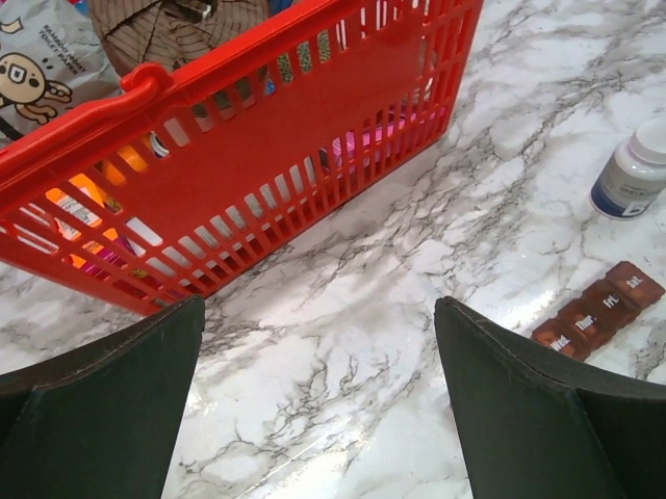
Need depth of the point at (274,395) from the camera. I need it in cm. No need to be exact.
36 centimetres.
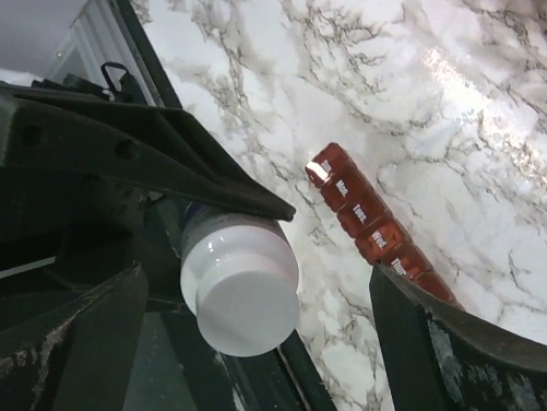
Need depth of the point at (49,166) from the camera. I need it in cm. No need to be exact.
15 centimetres.
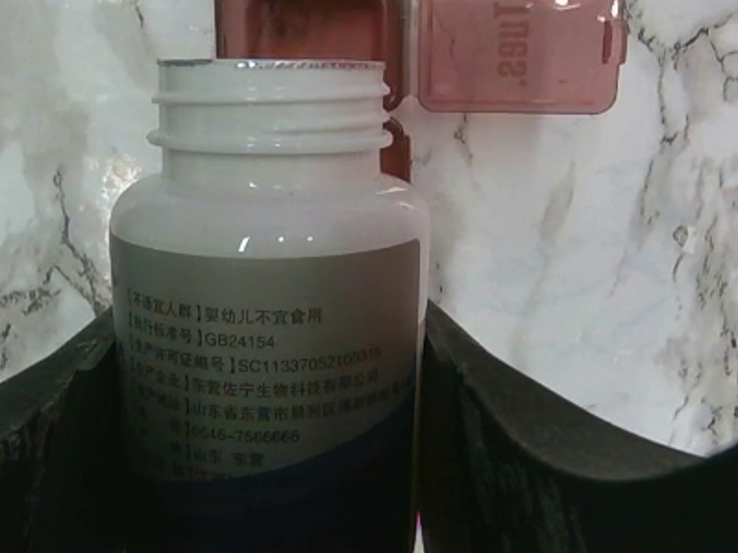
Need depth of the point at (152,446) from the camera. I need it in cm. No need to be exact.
11 centimetres.
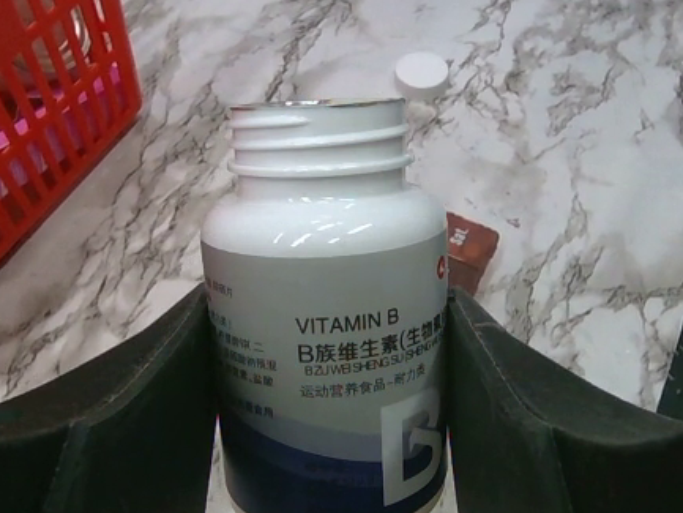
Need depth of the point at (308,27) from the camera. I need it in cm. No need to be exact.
49 centimetres.
